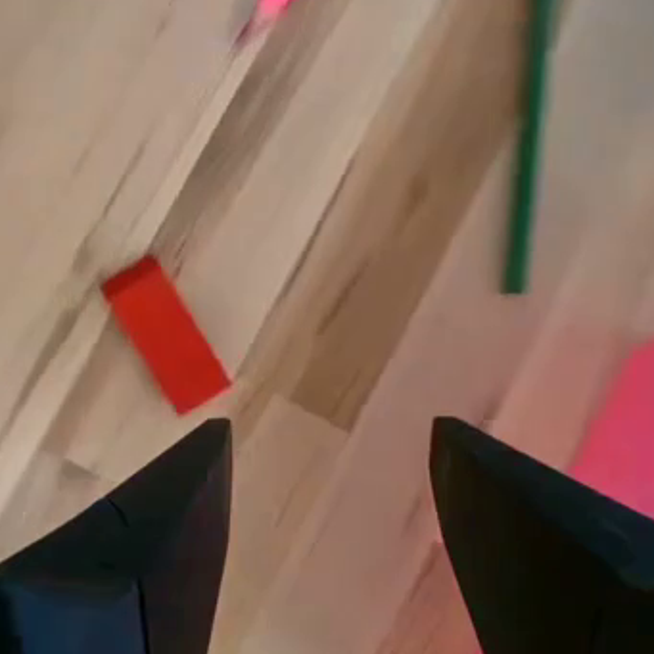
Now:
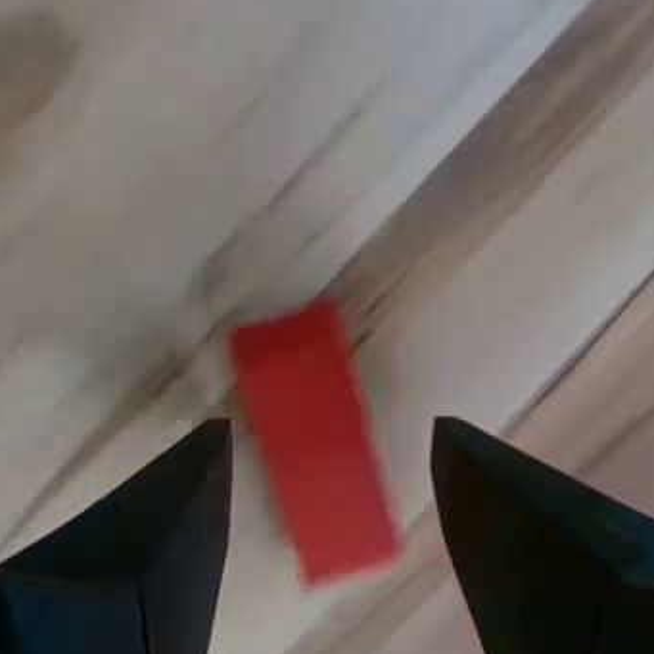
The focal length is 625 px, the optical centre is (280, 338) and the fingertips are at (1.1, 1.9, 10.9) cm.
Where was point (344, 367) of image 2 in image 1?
[168, 287]
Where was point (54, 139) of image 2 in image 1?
out of view
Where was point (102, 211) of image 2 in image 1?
[13, 238]
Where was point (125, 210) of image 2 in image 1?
[26, 234]
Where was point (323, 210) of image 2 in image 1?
[135, 207]
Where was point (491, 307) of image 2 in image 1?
[247, 236]
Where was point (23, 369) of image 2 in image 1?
out of view
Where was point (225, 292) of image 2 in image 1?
[92, 265]
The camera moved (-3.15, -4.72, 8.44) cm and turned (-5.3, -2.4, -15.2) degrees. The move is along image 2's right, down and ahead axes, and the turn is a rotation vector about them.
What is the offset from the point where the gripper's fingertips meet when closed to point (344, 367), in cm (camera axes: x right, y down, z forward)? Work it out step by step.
Same point in image 1: (168, 287)
Lens distortion: small
Corrected for the turn = (168, 287) rotated by (5.3, 2.4, 15.2) degrees = (218, 205)
Disparity in y = 205 - 367 = -162 px
Pixels from centre = 205 - 338 = -133 px
Depth = (focal length * move down - pixels from centre * move ahead) / disparity = (625 * (-4.72) - (-133) * 8.44) / (-162) = (-2950 - (-1122.52)) / (-162) = -1827.48 / (-162) = 11.3 cm
Right of the camera = (x - centre x) * depth / focal length = (344 - 280) * 11.3 / 625 = 1.2 cm
Down from the camera = (y - centre y) * depth / focal length = (367 - 338) * 11.3 / 625 = 0.5 cm
Offset = (right, down, depth) - fingertips = (1.2, 0.5, 11.3) - (1.1, 1.9, 10.9) = (0.1, -1.4, 0.4) cm
Between the fingers? maybe
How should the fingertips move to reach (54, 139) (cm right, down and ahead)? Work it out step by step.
Same point in image 1: out of view, so can't triangulate
Depth ≈ 10.9 cm
Right of the camera = (x - centre x) * depth / focal length = (54 - 280) * 10.9 / 625 = -3.9 cm
Down from the camera = (y - centre y) * depth / focal length = (139 - 338) * 10.9 / 625 = -3.5 cm
Offset = (right, down, depth) - fingertips = (-3.9, -3.5, 10.9) - (1.1, 1.9, 10.9) = (-5.0, -5.4, 0.0) cm
Between the fingers? no
